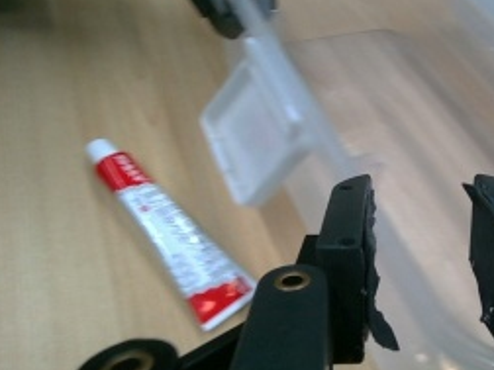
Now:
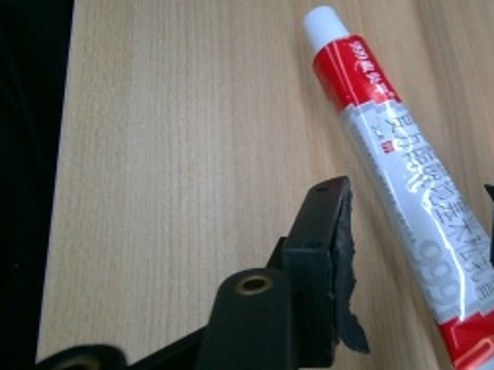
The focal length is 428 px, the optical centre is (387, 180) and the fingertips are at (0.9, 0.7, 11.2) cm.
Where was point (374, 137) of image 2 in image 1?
[134, 206]
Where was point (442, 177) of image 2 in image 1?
[183, 218]
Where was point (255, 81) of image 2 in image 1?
[58, 191]
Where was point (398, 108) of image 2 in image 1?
[151, 187]
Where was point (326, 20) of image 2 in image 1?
[100, 146]
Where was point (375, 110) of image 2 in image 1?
[135, 190]
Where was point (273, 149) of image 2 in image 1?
[73, 230]
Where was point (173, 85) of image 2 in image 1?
out of view
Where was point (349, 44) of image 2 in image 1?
[117, 156]
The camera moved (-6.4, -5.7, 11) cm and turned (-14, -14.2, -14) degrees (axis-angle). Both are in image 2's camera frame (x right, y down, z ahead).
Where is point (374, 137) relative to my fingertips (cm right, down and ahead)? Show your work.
Same point in image 1: (134, 206)
Lens distortion: small
Without the rotation = (134, 206) rotated by (14, 14.2, 14) degrees = (269, 58)
Parallax in x = 269 - 374 = -105 px
Pixels from centre = 269 - 387 = -118 px
Depth = (focal length · move right - pixels from centre · move ahead) / parallax = (428 · (-6.4) - (-118) · 11) / (-105) = (-2739.2 - (-1298)) / (-105) = -1441.2 / (-105) = 13.7 cm
Right of the camera = (x - centre x) · depth / focal length = (374 - 387) · 13.7 / 428 = -0.4 cm
Down from the camera = (y - centre y) · depth / focal length = (137 - 180) · 13.7 / 428 = -1.4 cm
From the fingertips = (right, down, depth) - fingertips = (-0.4, -1.4, 13.7) - (0.9, 0.7, 11.2) = (-1.3, -2.1, 2.5) cm
Between the fingers? no
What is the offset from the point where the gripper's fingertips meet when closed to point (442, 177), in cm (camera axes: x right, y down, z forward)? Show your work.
Same point in image 1: (183, 218)
Lens distortion: small
Without the rotation = (183, 218) rotated by (14, 14.2, 14) degrees = (308, 79)
Parallax in x = 308 - 442 = -134 px
Pixels from centre = 308 - 387 = -79 px
Depth = (focal length · move right - pixels from centre · move ahead) / parallax = (428 · (-6.4) - (-79) · 11) / (-134) = (-2739.2 - (-869)) / (-134) = -1870.2 / (-134) = 14.0 cm
Right of the camera = (x - centre x) · depth / focal length = (442 - 387) · 14.0 / 428 = 1.8 cm
Down from the camera = (y - centre y) · depth / focal length = (177 - 180) · 14.0 / 428 = -0.1 cm
From the fingertips = (right, down, depth) - fingertips = (1.8, -0.1, 14.0) - (0.9, 0.7, 11.2) = (0.9, -0.8, 2.8) cm
Between the fingers? no
